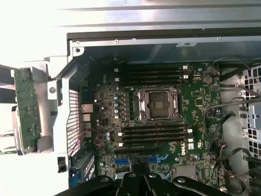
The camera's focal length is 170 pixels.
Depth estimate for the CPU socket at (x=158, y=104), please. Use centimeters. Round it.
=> 36
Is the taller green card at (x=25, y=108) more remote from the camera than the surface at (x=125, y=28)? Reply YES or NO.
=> NO
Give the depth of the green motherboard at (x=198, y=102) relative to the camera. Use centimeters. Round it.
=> 36
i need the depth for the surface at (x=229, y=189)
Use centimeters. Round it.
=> 36
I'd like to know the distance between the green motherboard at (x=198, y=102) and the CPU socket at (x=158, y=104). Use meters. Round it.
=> 0.09
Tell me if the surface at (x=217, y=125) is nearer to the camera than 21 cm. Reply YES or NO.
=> NO
